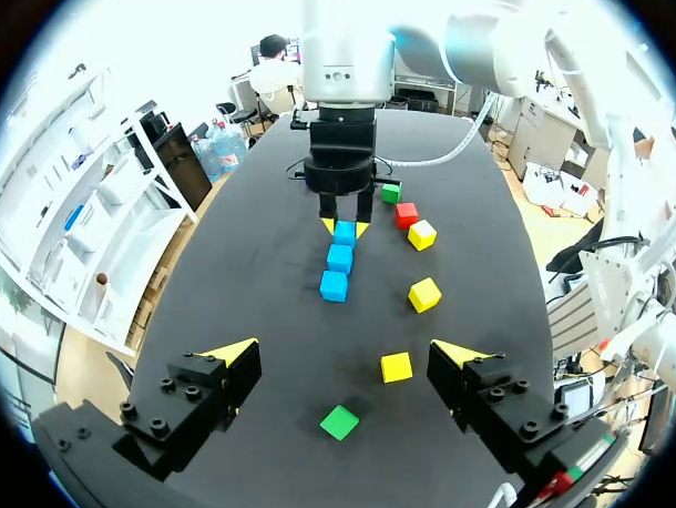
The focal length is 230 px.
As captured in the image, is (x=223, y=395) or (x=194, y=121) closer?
(x=223, y=395)

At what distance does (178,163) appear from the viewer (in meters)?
1.43

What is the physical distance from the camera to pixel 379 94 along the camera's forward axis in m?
0.19

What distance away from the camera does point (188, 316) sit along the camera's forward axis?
32.5 cm

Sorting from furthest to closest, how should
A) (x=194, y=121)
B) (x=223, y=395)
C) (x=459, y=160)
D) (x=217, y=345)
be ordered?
(x=194, y=121), (x=459, y=160), (x=217, y=345), (x=223, y=395)

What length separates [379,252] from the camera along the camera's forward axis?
357mm

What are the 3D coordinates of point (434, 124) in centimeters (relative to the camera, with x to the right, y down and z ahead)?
(29.9, -40.4, 60.1)

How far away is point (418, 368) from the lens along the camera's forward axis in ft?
0.83

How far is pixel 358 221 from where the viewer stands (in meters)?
0.33

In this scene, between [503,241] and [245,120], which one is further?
[245,120]

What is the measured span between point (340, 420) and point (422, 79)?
3.02 meters

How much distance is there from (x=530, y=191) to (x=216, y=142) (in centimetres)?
271.9

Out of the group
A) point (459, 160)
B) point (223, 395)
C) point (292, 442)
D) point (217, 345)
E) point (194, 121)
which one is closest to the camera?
point (223, 395)

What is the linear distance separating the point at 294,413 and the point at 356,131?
1.089 ft

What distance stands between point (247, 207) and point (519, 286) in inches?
20.78

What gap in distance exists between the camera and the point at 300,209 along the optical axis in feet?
1.42

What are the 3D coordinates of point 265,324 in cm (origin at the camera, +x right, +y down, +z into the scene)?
(-10.3, 9.9, 30.9)

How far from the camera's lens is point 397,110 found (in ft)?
2.22

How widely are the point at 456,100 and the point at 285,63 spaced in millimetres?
2025

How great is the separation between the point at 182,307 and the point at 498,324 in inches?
19.90

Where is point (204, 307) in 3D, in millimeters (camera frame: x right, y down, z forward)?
(-220, 87, 332)

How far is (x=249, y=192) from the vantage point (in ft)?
1.60

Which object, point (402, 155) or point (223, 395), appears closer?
point (223, 395)
